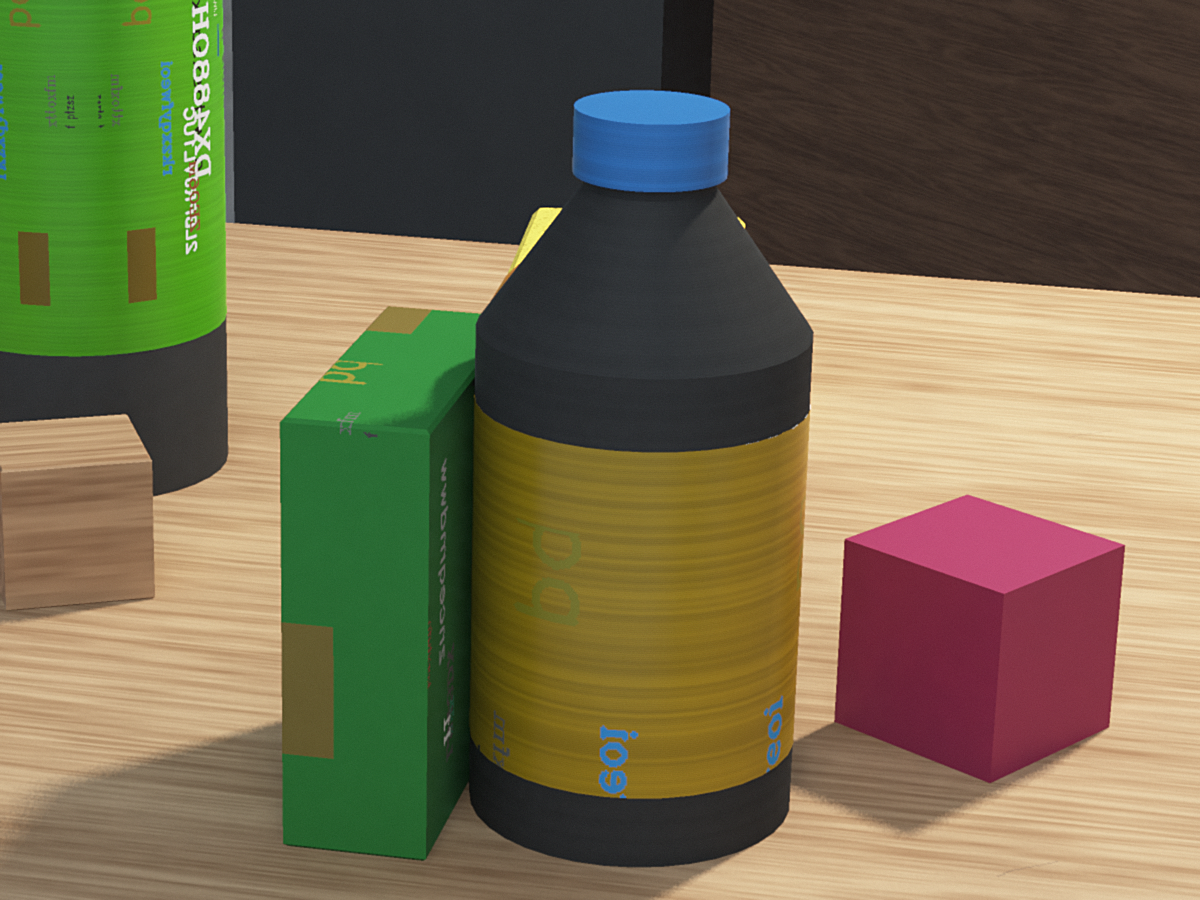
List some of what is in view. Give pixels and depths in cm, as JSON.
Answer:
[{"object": "bottle", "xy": [638, 509], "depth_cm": 58.0}, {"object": "box", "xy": [379, 589], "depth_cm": 58.7}]

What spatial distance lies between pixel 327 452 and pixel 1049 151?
3094 millimetres

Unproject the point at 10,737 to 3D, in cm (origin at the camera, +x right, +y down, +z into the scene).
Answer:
(-12.6, 6.1, 65.5)

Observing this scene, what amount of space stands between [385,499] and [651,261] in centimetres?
6.8

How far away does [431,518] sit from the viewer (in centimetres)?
58.3

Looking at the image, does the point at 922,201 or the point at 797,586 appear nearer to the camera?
the point at 797,586

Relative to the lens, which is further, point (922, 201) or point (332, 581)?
point (922, 201)

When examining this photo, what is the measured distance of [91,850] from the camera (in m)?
0.605

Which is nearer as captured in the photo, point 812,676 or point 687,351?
point 687,351

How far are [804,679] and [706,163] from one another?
0.159 metres

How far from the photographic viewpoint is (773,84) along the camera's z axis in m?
3.997

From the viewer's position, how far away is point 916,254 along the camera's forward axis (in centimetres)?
382.4

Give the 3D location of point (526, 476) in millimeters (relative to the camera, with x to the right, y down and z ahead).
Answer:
(-14, 5, 587)

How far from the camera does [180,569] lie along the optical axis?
75.1 centimetres

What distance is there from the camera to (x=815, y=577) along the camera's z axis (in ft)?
2.484

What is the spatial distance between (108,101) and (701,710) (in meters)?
0.257

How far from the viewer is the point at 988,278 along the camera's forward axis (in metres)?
3.723

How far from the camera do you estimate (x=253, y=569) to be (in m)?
0.752
